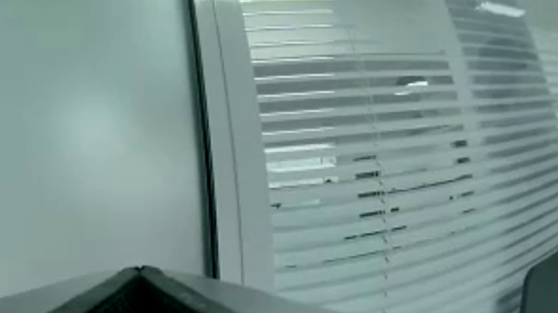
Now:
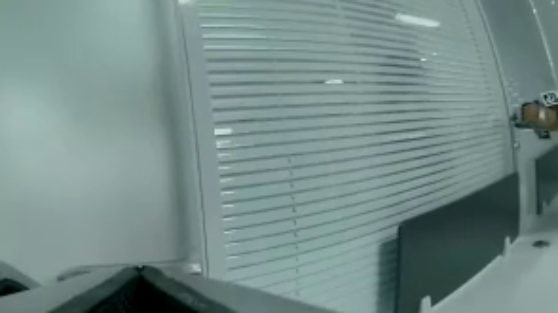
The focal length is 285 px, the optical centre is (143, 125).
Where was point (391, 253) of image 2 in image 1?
[507, 309]
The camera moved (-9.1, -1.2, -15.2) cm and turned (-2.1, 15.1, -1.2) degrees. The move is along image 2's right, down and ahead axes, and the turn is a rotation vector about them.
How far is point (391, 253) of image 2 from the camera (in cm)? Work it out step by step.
Same point in image 1: (507, 309)
Lens distortion: too large to triangulate
Estimated depth ≈ 47.1 cm
